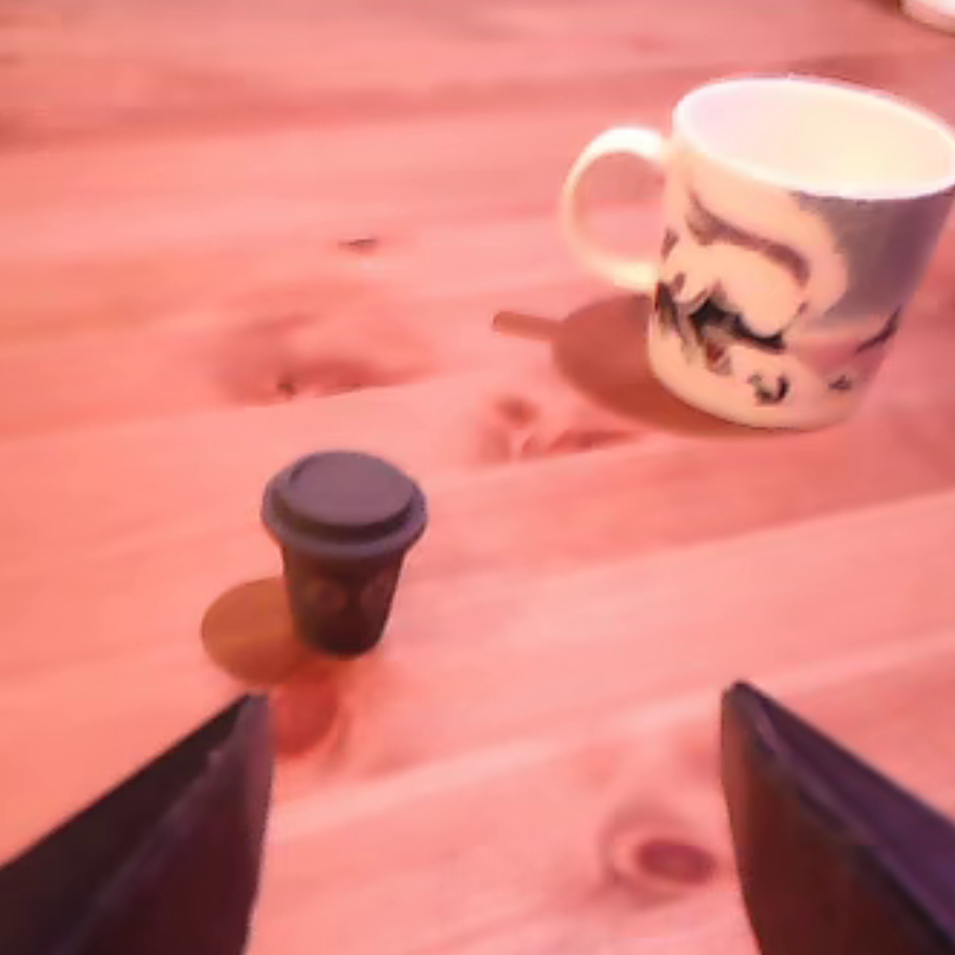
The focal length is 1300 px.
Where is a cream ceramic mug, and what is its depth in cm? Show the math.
Location: (748, 307)
Opposite edges: (581, 154), (907, 301)
Span in pixels = √((907 - 581)² + (301 - 154)²) = 358 px
Real span ≈ 10.5 cm
Distance = focal length · real span / span in pixels = 1300 · 10.5 / 358 = 38.1 cm
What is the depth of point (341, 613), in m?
0.294
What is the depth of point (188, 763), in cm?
11.1
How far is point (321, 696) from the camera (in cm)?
29.3
